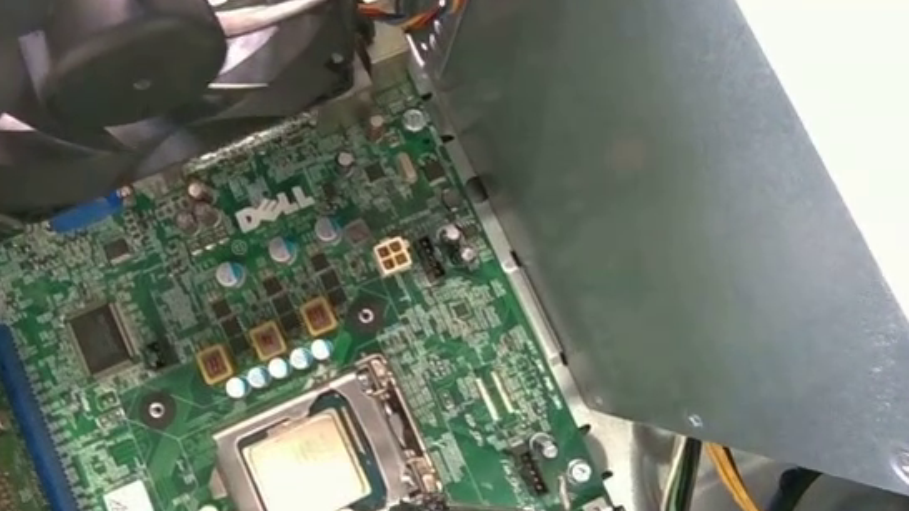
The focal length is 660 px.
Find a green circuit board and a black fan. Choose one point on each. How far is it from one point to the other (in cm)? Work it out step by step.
Green circuit board: pixel (112, 307), depth ~ 21.8 cm
Black fan: pixel (49, 84), depth ~ 11.8 cm
Gap in the image plane ~ 5.6 cm
Depth gap = 21.8 - 11.8 = 10.0 cm
Distance = sqrt(gap in the image plane**2 + depth gap**2) = sqrt(5.6**2 + 10.0**2) = 11.5 cm
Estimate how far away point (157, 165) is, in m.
0.175
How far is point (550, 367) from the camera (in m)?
0.227
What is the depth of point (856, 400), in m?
0.102
